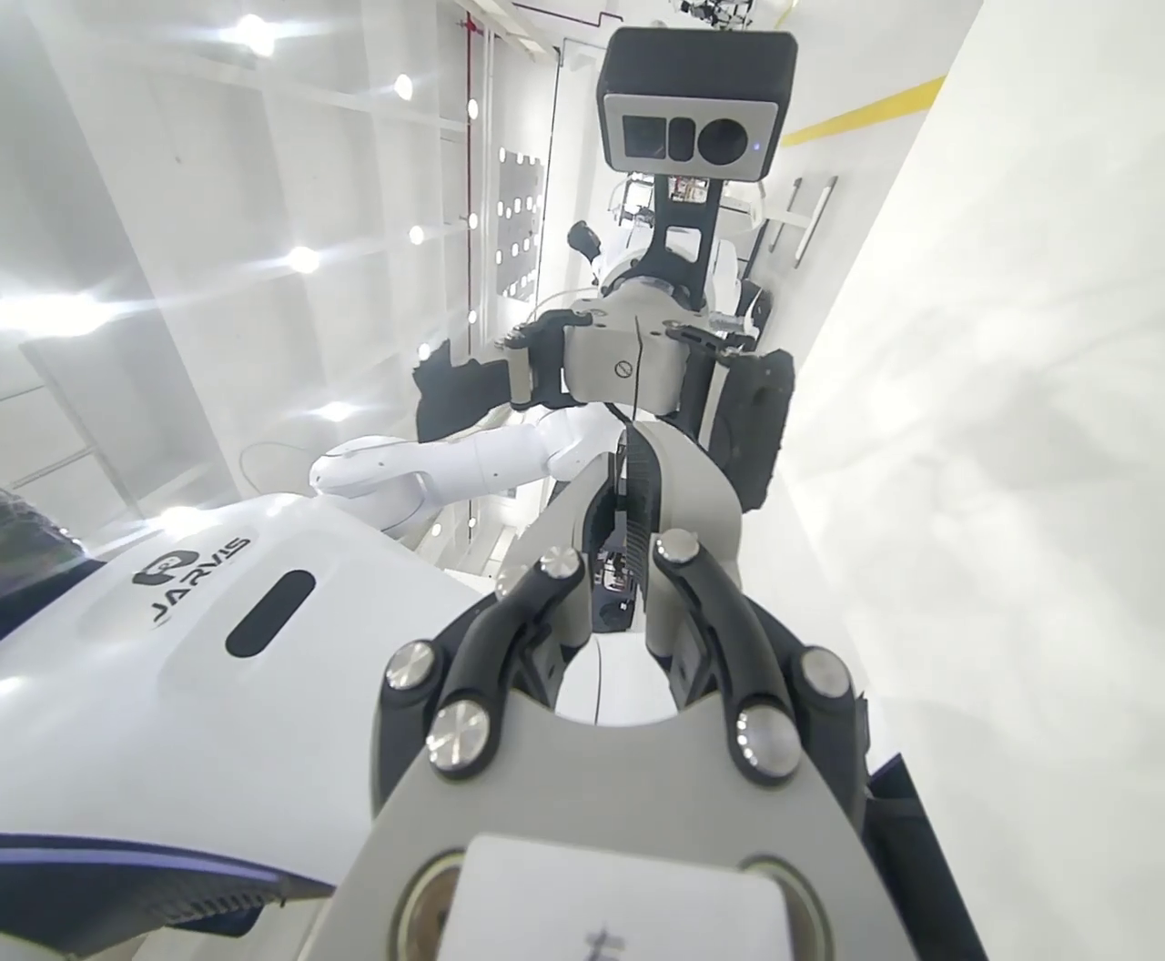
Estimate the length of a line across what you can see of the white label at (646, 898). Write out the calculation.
Real size ~ 3.7 cm
Opposite edges: (455, 898), (783, 898)
Size in the image = 783 - 455 = 328 px
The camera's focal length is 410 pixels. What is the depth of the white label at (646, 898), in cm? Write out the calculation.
Distance = focal length * real size / size in the image = 410 * 3.7 / 328 = 4.6 cm
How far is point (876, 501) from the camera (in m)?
0.379
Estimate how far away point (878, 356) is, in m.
0.433
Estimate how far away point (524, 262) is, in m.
6.988
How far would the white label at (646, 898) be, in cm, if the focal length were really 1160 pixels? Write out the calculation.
Distance = focal length * real size / size in the image = 1160 * 3.7 / 328 = 13.1 cm
